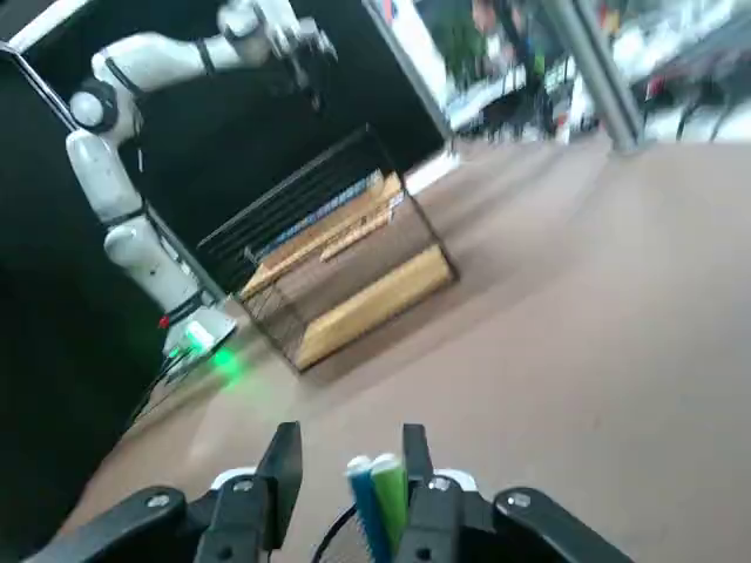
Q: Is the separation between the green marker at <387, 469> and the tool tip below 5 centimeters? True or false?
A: false
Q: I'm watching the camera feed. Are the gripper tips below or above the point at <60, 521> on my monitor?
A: above
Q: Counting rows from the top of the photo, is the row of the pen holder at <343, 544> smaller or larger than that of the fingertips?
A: larger
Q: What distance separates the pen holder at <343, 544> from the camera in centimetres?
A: approximately 36.1 centimeters
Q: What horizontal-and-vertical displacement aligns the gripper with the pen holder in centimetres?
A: left by 1.9 centimeters; down by 17.8 centimeters
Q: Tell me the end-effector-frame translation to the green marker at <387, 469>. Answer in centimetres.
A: right by 1.4 centimeters; down by 4.6 centimeters; forward by 6.4 centimeters
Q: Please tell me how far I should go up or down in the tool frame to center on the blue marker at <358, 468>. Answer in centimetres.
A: down by 5.0 centimeters
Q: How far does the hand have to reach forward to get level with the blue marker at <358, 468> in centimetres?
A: approximately 7.3 centimeters
